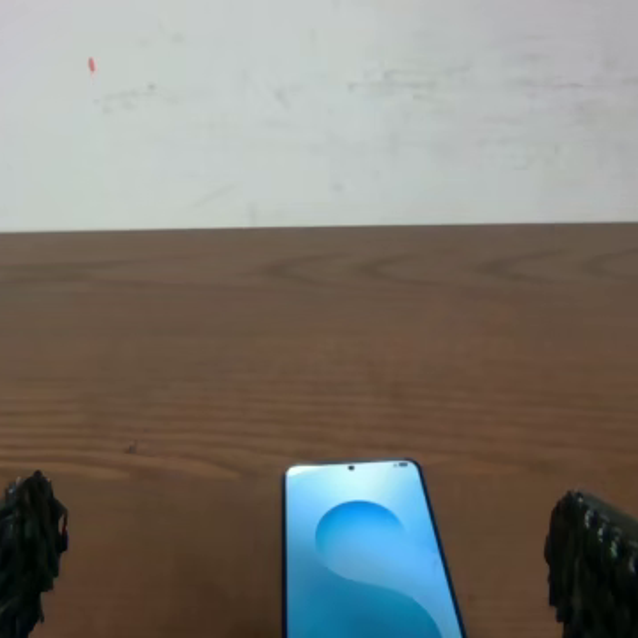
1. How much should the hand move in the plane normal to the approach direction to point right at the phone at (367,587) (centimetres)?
Right 2.9 centimetres, then down 14.6 centimetres
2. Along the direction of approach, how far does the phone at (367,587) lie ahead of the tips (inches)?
4.1 inches
